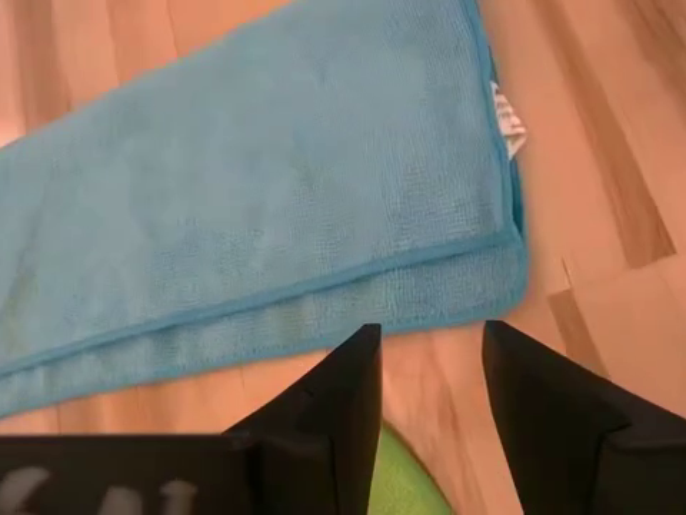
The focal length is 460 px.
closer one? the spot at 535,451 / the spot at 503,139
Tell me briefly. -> That's the spot at 535,451.
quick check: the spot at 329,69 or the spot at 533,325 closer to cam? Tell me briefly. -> The spot at 533,325.
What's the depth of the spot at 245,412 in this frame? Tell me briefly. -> 20.7 cm or so.
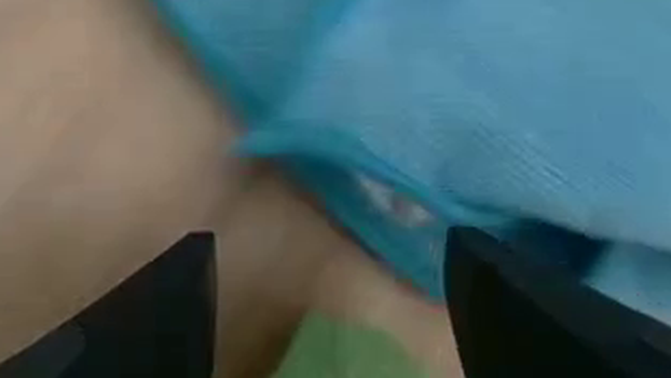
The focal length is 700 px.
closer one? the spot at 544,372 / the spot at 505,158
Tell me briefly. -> That's the spot at 544,372.
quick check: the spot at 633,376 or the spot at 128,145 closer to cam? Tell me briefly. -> The spot at 633,376.
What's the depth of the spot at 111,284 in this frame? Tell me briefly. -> 10.9 cm or so.
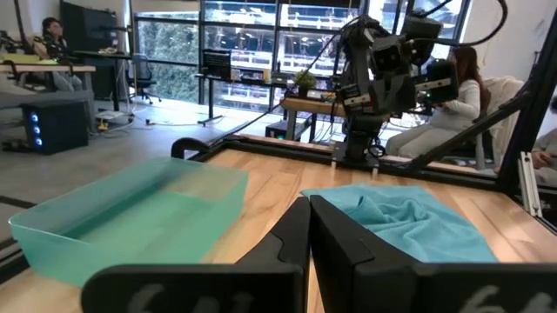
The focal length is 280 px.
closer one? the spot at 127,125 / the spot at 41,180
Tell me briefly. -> That's the spot at 41,180.
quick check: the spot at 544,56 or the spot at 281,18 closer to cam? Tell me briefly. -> The spot at 544,56.
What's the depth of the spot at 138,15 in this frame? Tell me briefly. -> 467.3 cm or so.
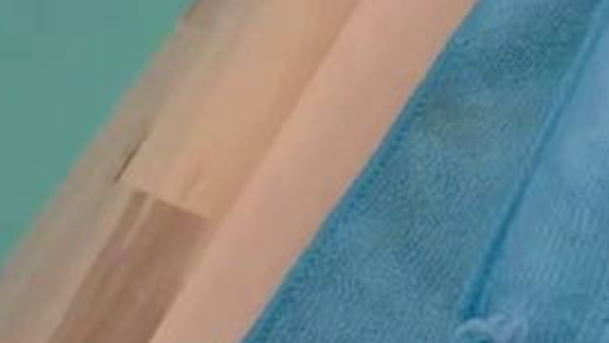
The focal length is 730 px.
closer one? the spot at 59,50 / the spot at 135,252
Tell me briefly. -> That's the spot at 135,252.
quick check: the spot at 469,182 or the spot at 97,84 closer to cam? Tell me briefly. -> The spot at 469,182.
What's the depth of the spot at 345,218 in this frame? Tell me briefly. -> 20.7 cm or so.
